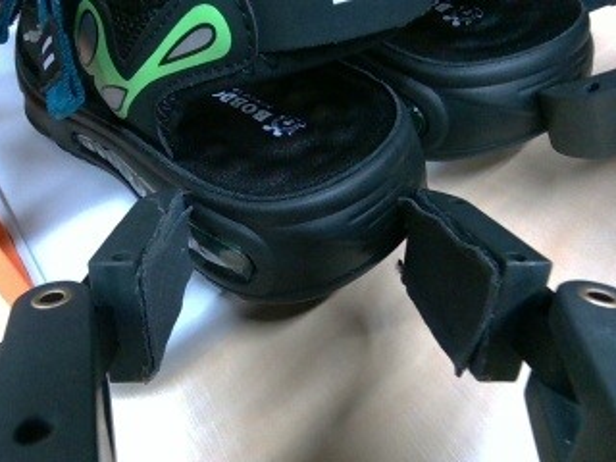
<question>From where this photo was taken, how far away is the point at x=54, y=203, in inches?</question>
<answer>About 5.4 inches</answer>
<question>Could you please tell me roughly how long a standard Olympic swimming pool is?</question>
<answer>A standard Olympic swimming pool is 50 metres long.</answer>
<question>Depth estimate for the surface at x=572, y=187, please. (Unit: inches)</question>
<answer>About 6.0 inches</answer>
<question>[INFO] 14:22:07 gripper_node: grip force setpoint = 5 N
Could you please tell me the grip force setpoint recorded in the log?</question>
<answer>5 N</answer>
<question>Depth estimate for the surface at x=116, y=272, please. (Unit: inches)</question>
<answer>About 2.6 inches</answer>
<question>In this picture, how far from the camera is the surface at x=530, y=206, in inches?</question>
<answer>About 5.8 inches</answer>
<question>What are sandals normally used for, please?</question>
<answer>Wearing on the feet</answer>
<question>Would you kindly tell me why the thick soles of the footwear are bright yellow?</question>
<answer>The thick soles are actually black or very dark, not bright yellow.</answer>
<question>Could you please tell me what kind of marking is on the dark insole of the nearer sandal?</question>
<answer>Pale printed lettering</answer>
